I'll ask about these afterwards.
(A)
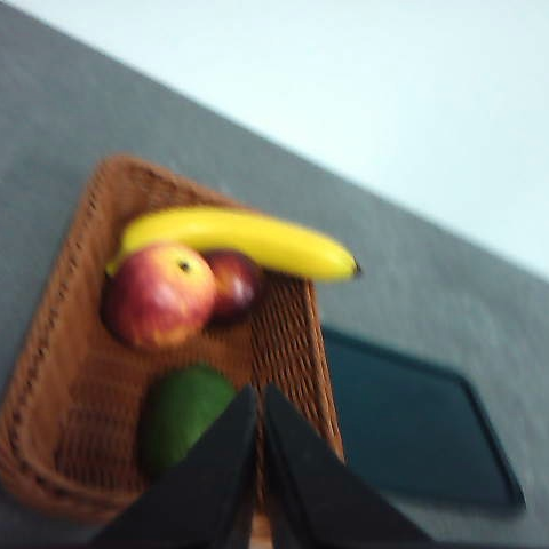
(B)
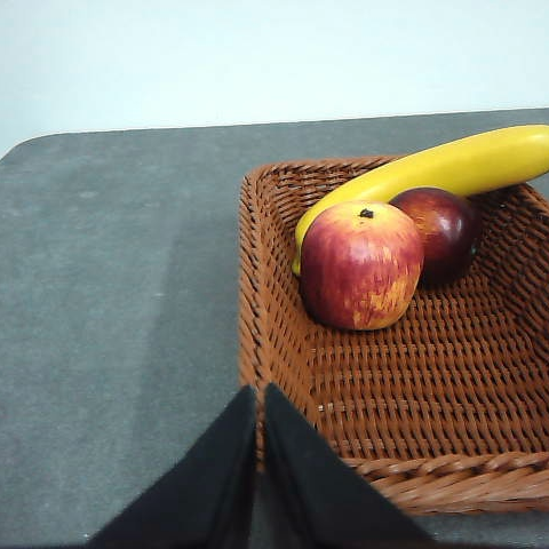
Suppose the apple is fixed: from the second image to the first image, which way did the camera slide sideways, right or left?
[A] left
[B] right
B
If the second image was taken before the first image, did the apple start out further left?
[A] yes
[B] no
B
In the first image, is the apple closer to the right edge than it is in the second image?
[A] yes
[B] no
B
